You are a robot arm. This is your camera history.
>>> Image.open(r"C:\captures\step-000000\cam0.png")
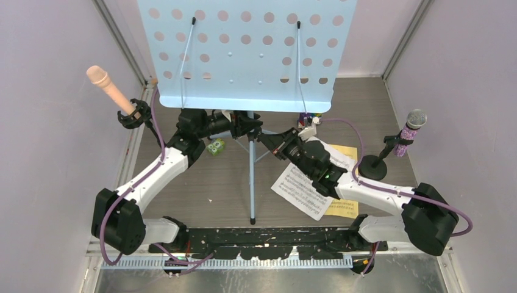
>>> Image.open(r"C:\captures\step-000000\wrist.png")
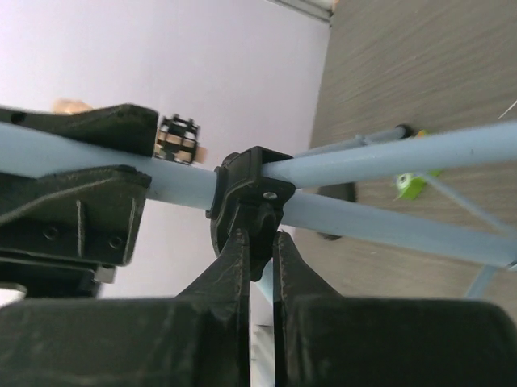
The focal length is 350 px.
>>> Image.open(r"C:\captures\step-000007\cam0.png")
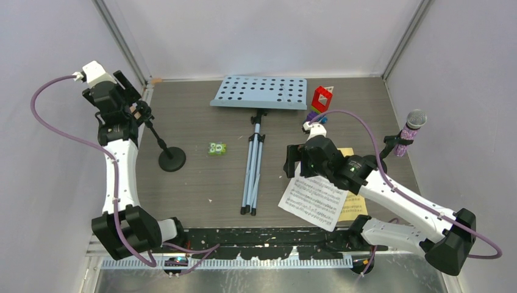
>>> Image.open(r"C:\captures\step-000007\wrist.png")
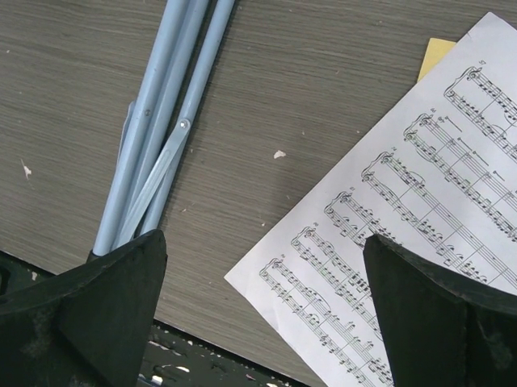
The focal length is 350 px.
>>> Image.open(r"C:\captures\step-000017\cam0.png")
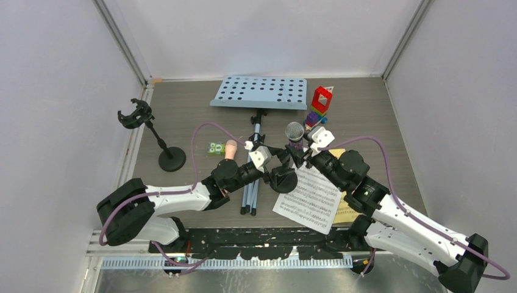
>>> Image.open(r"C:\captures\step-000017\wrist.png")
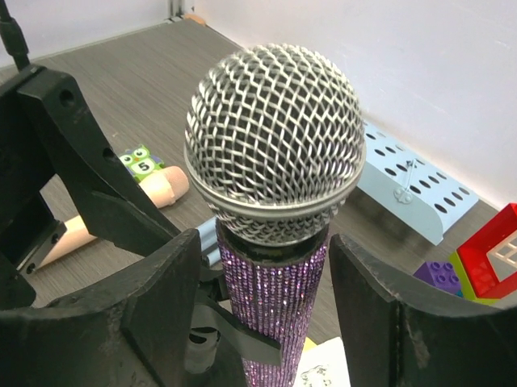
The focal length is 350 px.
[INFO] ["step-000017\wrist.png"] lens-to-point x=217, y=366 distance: 33.6 cm
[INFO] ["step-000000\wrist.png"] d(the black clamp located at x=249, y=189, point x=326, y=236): 42.5 cm
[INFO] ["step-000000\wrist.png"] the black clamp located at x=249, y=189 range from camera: 14.5 cm
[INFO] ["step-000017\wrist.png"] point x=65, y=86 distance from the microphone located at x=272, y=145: 11.6 cm
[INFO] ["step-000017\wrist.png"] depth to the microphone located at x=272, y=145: 8.0 cm
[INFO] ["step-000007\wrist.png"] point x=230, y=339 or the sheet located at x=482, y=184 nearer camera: the sheet located at x=482, y=184
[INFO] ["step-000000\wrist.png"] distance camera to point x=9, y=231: 16.6 cm
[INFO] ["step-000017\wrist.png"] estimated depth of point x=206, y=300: 16.6 cm
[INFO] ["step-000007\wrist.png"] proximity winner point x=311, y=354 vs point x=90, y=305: point x=90, y=305
